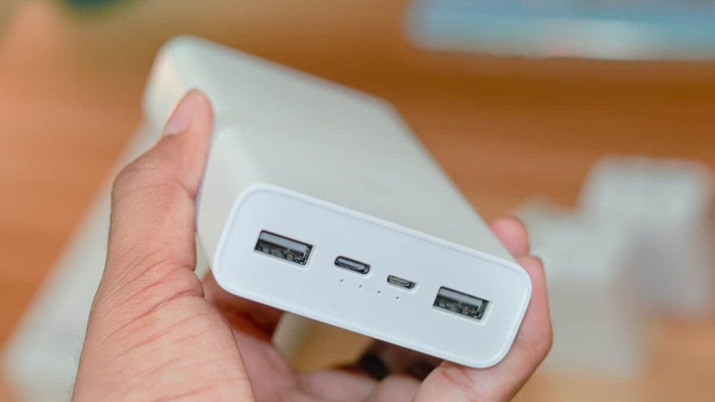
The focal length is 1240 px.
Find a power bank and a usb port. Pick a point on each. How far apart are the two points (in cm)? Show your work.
Power bank: at (338, 211), depth ≈ 28.7 cm
Usb port: at (460, 303), depth ≈ 30.3 cm
Offset in the image plane ≈ 3.7 cm
Depth offset = 30.3 - 28.7 = 1.6 cm
Distance = √(offset in the image plane² + depth offset²) = √(3.7² + 1.6²) = 4.0 cm
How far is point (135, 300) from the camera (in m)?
0.302
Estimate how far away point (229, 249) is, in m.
0.287
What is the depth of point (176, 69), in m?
0.376
